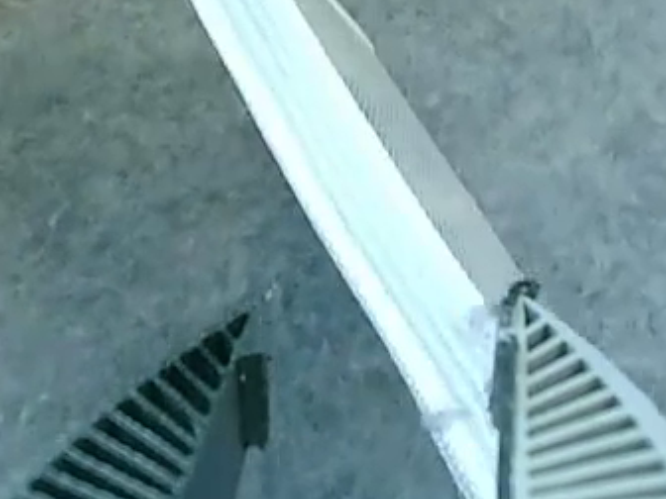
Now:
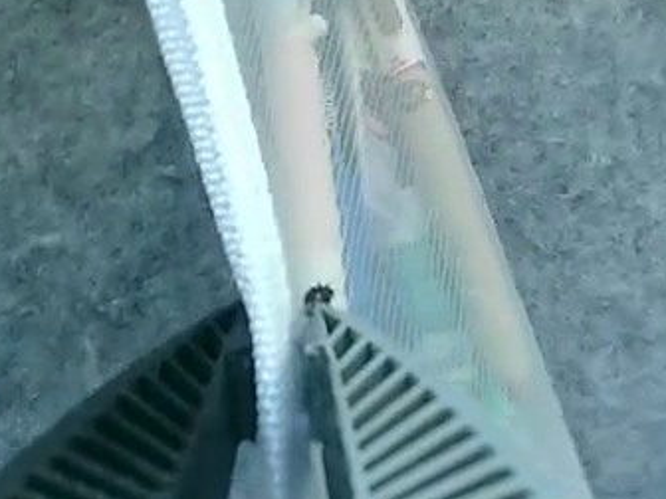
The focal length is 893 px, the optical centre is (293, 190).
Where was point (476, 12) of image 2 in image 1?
[481, 171]
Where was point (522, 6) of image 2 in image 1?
[516, 163]
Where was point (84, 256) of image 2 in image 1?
hidden
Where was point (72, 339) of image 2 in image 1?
hidden
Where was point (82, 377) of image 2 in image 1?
hidden
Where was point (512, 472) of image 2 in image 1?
on the gripper
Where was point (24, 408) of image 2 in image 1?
out of view
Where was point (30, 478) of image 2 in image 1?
on the gripper
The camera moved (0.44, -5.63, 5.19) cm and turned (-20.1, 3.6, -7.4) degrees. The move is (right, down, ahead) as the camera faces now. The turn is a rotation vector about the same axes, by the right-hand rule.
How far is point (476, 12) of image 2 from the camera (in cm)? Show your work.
Same point in image 1: (481, 171)
Lens distortion: small
Corrected for the turn = (481, 171) rotated by (20.1, -3.6, 7.4) degrees = (455, -132)
Shift in y = -132 - 12 = -144 px
Pixels from centre = -132 - 190 = -322 px
Depth = (focal length * move down - pixels from centre * move ahead) / shift = (893 * (-5.63) - (-322) * 5.19) / (-144) = (-5027.59 - (-1671.18)) / (-144) = -3356.41 / (-144) = 23.3 cm
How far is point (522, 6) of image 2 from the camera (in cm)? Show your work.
Same point in image 1: (516, 163)
Lens distortion: small
Corrected for the turn = (516, 163) rotated by (20.1, -3.6, 7.4) degrees = (493, -136)
Shift in y = -136 - 6 = -142 px
Pixels from centre = -136 - 190 = -326 px
Depth = (focal length * move down - pixels from centre * move ahead) / shift = (893 * (-5.63) - (-326) * 5.19) / (-142) = (-5027.59 - (-1691.94)) / (-142) = -3335.65 / (-142) = 23.5 cm
